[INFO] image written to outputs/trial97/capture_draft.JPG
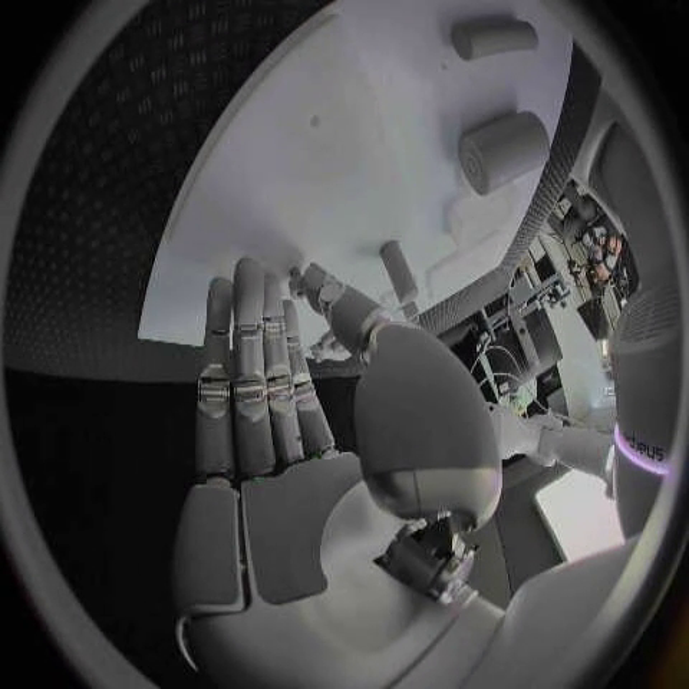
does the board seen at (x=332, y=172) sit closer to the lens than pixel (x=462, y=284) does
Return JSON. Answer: {"value": true}
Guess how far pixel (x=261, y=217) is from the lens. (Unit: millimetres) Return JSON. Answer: {"value_mm": 88}
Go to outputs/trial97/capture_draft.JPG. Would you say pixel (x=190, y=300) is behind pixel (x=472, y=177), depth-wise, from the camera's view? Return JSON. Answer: {"value": true}
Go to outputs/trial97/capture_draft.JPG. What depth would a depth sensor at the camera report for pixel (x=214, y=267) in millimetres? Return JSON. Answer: {"value_mm": 101}
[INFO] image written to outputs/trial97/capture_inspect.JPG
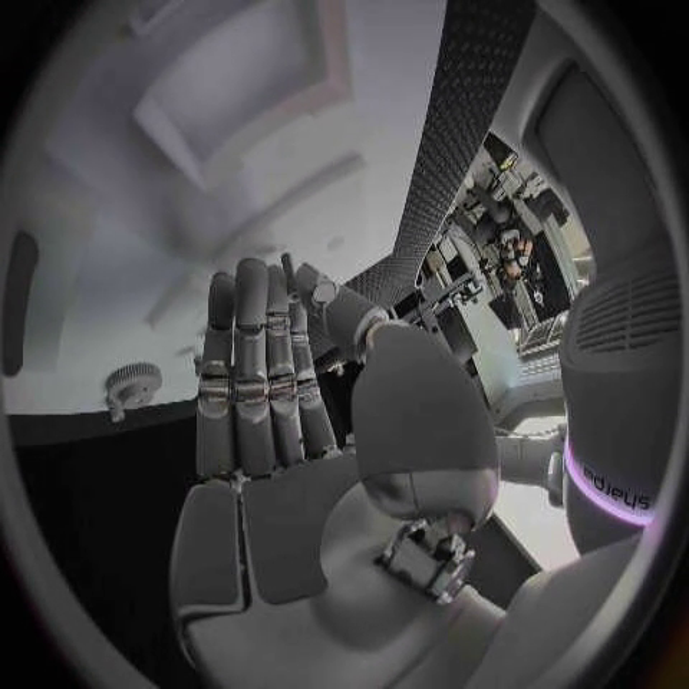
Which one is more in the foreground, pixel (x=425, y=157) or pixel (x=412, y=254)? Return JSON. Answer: {"value": "pixel (x=425, y=157)"}
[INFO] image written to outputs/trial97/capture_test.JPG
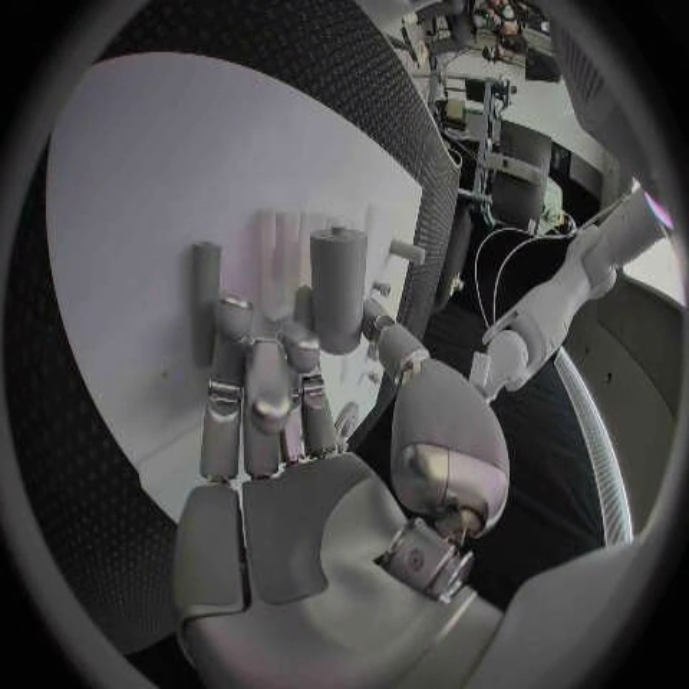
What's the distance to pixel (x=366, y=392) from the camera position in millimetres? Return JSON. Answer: {"value_mm": 360}
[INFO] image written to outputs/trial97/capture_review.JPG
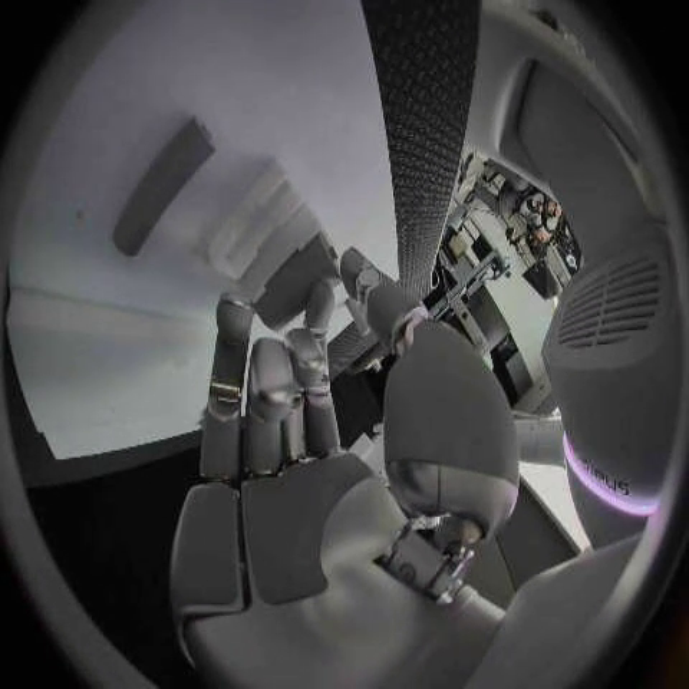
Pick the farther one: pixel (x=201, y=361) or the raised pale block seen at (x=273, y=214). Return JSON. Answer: {"value": "pixel (x=201, y=361)"}
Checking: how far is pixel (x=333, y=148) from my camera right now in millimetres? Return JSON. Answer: {"value_mm": 87}
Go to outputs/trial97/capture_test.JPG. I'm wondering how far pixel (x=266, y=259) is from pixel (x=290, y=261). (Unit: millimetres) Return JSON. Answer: {"value_mm": 19}
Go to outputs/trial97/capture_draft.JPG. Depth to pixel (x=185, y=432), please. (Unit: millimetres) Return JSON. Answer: {"value_mm": 218}
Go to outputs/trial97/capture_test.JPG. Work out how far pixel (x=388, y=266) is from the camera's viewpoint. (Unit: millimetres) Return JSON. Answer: {"value_mm": 244}
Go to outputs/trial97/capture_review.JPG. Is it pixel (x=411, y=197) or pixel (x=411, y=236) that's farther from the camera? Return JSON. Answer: {"value": "pixel (x=411, y=236)"}
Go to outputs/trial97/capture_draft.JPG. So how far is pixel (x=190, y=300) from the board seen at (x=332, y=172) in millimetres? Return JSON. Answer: {"value_mm": 116}
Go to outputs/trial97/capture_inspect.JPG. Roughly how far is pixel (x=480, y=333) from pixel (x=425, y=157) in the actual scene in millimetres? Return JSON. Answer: {"value_mm": 4215}
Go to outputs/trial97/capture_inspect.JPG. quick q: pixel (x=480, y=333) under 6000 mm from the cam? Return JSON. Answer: {"value": true}
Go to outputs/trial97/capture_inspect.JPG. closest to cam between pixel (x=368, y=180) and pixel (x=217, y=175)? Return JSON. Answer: {"value": "pixel (x=217, y=175)"}
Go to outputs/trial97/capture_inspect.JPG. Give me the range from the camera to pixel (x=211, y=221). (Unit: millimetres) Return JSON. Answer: {"value_mm": 85}
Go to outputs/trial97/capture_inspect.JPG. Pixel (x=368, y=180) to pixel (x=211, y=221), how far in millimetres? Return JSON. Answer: {"value_mm": 109}
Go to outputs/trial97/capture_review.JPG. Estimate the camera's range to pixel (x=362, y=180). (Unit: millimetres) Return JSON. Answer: {"value_mm": 117}
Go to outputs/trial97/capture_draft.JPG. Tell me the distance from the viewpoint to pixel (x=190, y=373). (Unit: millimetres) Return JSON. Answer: {"value_mm": 225}
